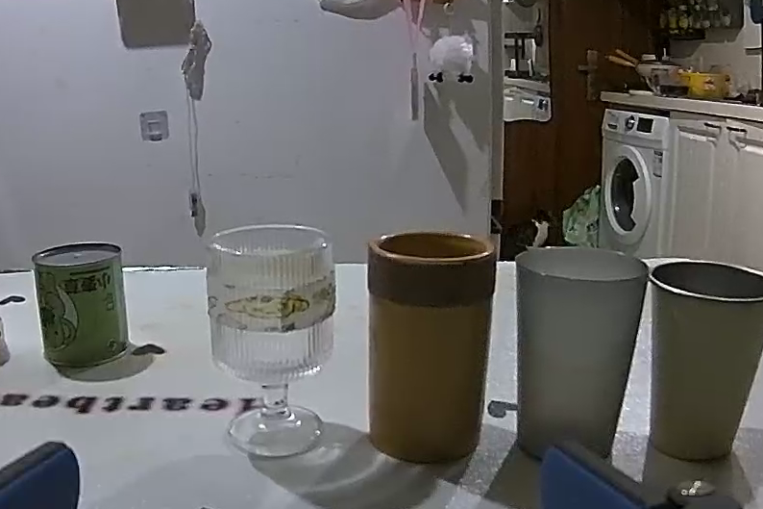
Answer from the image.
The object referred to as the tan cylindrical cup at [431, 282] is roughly 12.9 centimeters long.
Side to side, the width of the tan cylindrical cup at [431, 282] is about 6.3 centimeters.
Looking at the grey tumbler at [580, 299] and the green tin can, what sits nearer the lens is the grey tumbler.
